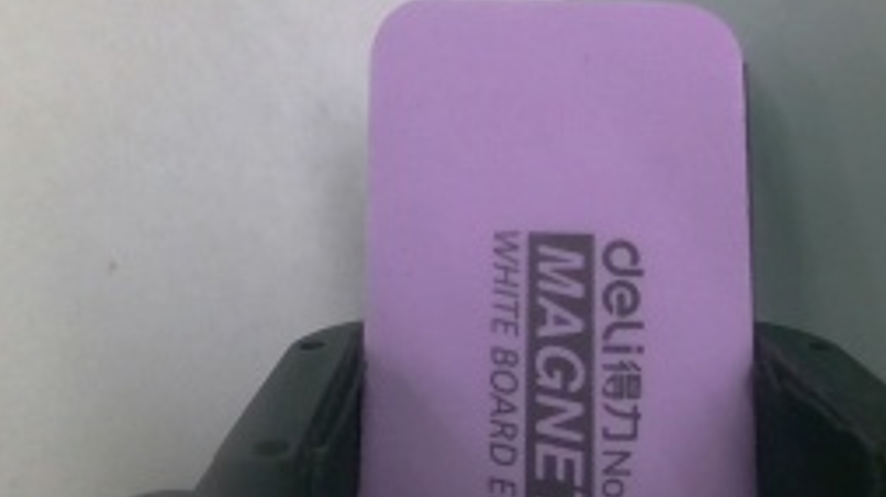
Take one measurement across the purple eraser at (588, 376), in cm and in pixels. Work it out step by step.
Real size: about 4.3 cm
Edges: (369, 376), (751, 376)
Size in the image = 751 - 369 = 382 px
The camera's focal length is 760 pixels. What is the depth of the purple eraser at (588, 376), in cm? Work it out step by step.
Depth = focal length * real size / size in the image = 760 * 4.3 / 382 = 8.6 cm
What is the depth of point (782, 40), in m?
0.11
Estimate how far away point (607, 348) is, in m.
0.09
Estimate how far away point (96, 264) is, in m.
0.14
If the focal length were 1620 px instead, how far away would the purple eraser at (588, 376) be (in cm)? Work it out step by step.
Depth = focal length * real size / size in the image = 1620 * 4.3 / 382 = 18.2 cm
